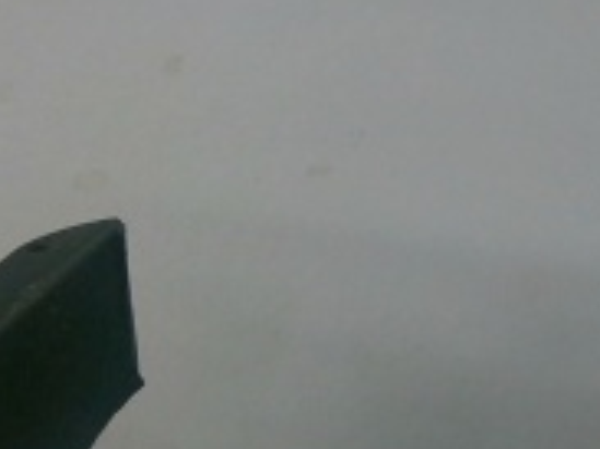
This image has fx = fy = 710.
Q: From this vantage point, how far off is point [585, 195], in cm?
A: Point [585, 195] sits about 16.6 cm away.
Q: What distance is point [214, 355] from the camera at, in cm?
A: Maybe 15.9 cm.
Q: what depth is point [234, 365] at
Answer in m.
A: Point [234, 365] sits about 0.157 m away.
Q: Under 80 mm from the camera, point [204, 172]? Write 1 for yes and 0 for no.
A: 0
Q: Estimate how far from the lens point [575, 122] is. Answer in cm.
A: 17.8 cm or so.
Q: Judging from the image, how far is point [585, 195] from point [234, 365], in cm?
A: 9.1 cm
